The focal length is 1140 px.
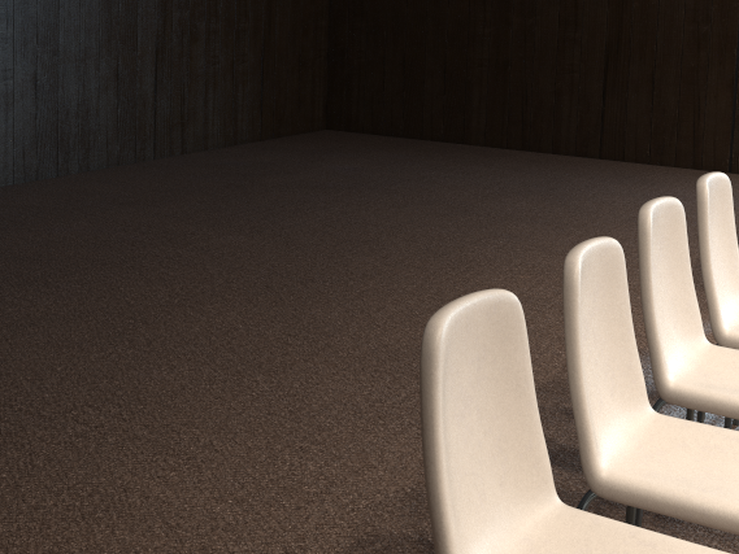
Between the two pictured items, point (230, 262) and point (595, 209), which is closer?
point (230, 262)

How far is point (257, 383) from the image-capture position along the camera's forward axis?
13.8 ft

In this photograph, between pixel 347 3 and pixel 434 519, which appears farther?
pixel 347 3

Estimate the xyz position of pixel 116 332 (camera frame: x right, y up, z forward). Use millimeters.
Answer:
(-1041, -228, 4701)

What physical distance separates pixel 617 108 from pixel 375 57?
7.85ft

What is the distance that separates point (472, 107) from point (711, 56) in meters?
2.17

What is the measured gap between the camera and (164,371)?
4.28m

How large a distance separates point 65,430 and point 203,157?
18.9 ft

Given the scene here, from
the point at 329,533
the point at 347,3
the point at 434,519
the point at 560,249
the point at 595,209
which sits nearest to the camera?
the point at 434,519

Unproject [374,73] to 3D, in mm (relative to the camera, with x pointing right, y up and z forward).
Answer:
(56, 1963, 10886)

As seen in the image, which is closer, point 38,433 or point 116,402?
point 38,433

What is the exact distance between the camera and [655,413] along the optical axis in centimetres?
277

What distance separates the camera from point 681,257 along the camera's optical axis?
10.7 feet

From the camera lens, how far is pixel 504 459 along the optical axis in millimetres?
2203

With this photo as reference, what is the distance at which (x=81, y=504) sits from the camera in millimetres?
3226

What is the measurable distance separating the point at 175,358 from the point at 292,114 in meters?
6.56

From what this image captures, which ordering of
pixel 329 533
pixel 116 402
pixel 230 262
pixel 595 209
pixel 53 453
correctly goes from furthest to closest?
1. pixel 595 209
2. pixel 230 262
3. pixel 116 402
4. pixel 53 453
5. pixel 329 533

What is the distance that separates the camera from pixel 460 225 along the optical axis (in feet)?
23.2

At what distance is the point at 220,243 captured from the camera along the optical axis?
6.32 metres

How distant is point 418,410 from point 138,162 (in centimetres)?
540

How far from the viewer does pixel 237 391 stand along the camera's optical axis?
13.5 ft

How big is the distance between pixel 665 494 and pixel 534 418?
33cm

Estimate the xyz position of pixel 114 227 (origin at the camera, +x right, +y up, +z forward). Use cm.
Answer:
(-148, 28, 659)
